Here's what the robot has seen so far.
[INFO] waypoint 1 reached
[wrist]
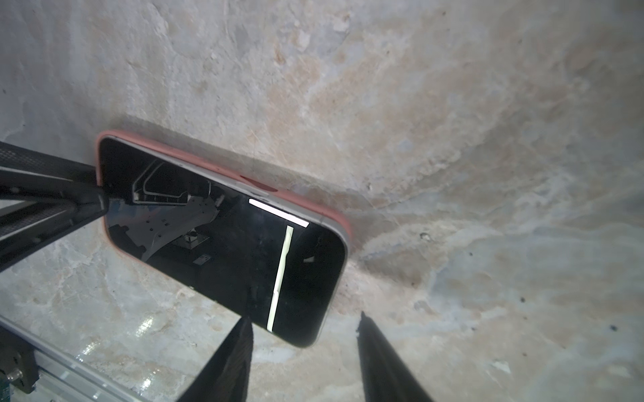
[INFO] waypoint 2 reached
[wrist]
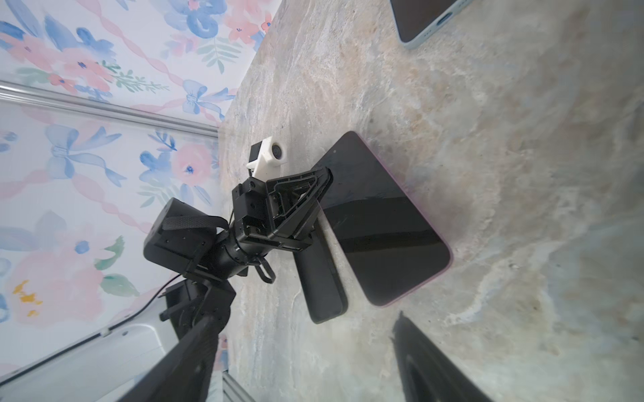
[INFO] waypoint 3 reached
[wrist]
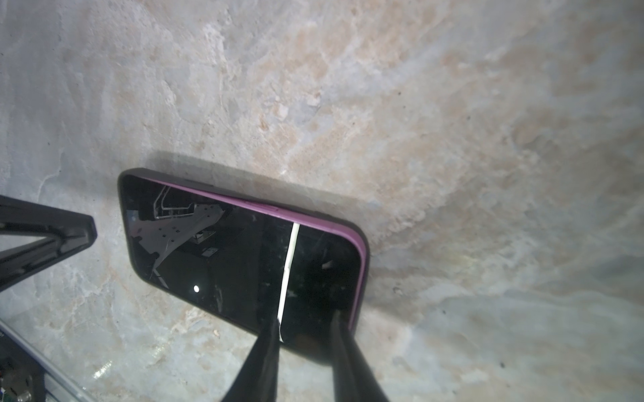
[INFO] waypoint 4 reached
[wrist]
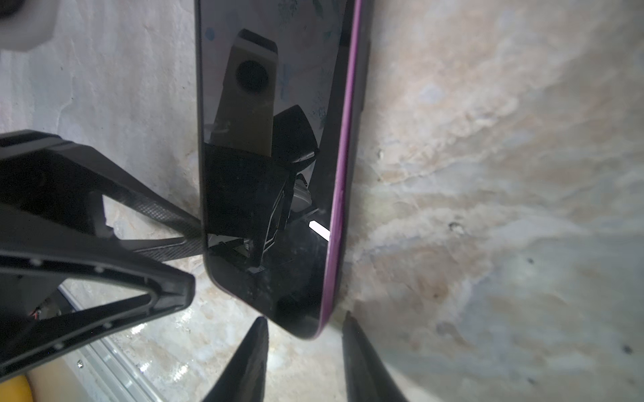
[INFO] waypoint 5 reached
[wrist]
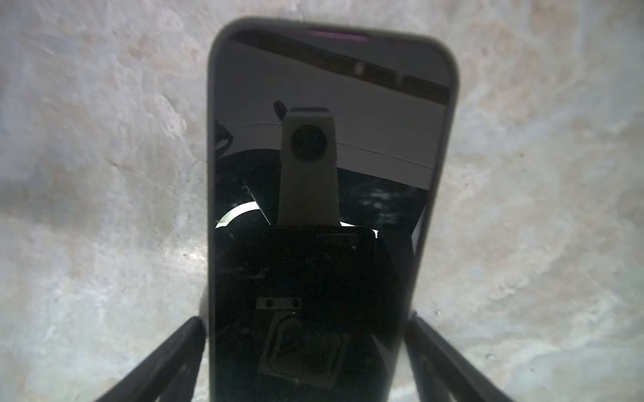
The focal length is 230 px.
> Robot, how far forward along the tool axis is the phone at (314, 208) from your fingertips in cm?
1.2 cm
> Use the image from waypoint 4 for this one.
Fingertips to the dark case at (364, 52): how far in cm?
10.0 cm
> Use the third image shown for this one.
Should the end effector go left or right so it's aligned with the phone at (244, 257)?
Left
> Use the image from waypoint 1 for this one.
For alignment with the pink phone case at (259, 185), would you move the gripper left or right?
Left
